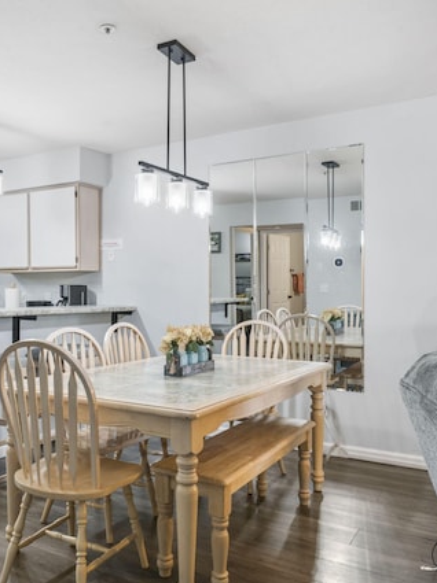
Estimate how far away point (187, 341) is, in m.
2.77
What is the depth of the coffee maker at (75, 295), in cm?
508.6
